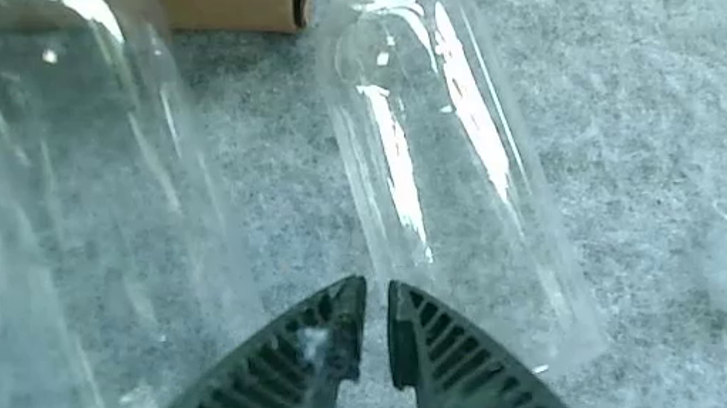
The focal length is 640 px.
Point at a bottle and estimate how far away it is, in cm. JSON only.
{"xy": [450, 189], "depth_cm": 16.6}
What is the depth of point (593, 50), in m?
0.185
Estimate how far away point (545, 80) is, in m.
0.179
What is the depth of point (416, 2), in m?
0.181
